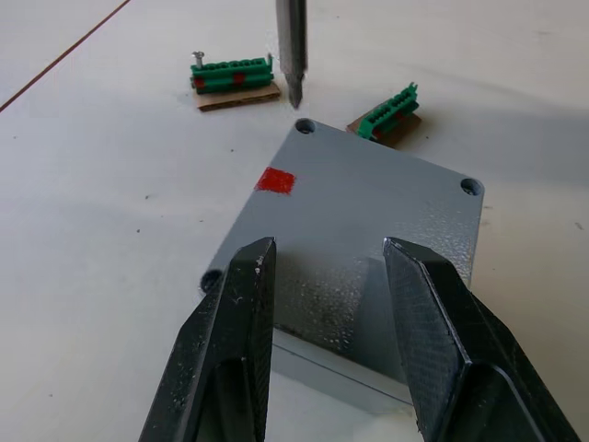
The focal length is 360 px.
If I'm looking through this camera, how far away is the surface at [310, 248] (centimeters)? 10.9 centimeters.
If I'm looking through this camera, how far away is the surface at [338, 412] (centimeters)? 13.2 centimeters.
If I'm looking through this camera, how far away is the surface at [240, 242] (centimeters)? 10.6 centimeters.
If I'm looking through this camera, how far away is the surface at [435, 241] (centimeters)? 11.2 centimeters.
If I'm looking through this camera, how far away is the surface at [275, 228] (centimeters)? 11.1 centimeters.
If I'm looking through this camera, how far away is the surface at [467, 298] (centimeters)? 6.8 centimeters.
